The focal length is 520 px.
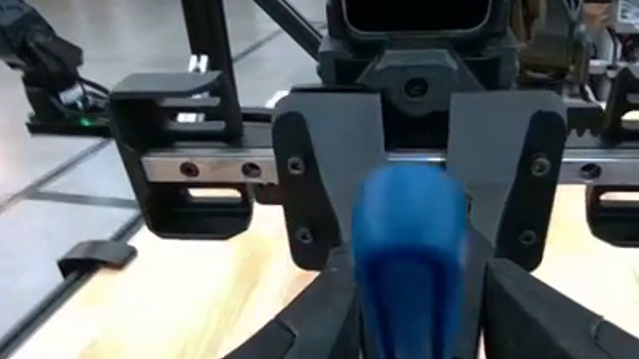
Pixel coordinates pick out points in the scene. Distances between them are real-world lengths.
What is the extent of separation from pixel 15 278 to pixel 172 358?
174.5cm

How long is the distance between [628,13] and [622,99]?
6.843 feet

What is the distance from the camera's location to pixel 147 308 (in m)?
0.38

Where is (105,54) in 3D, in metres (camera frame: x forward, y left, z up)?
(3.603, 1.426, 0.838)

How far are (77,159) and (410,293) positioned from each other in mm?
2851

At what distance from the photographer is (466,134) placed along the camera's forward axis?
13.3cm

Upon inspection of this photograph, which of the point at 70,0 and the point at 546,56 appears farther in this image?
the point at 70,0

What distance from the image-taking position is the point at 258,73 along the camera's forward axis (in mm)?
3542

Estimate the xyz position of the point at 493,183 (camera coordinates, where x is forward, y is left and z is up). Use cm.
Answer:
(13.0, -4.5, -0.1)

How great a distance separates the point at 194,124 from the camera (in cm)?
17.2

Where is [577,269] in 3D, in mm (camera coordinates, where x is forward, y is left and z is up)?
(376, -199, -69)

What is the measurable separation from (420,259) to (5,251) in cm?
222.7

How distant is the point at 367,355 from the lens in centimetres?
9.3

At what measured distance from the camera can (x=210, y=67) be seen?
23.42 inches

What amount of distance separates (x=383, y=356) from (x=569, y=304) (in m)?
0.03

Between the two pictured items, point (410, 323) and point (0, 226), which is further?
point (0, 226)

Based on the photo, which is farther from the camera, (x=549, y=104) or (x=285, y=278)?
(x=285, y=278)

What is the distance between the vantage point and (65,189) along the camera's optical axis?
2.37m

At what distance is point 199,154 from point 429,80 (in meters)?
0.08

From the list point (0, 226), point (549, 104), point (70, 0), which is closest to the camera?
point (549, 104)

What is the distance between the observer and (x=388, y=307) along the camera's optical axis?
0.236 ft

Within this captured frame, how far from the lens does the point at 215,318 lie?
36.9 centimetres

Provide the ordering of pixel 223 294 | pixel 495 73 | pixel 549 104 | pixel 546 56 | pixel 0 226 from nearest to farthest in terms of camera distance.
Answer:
pixel 549 104, pixel 495 73, pixel 223 294, pixel 546 56, pixel 0 226
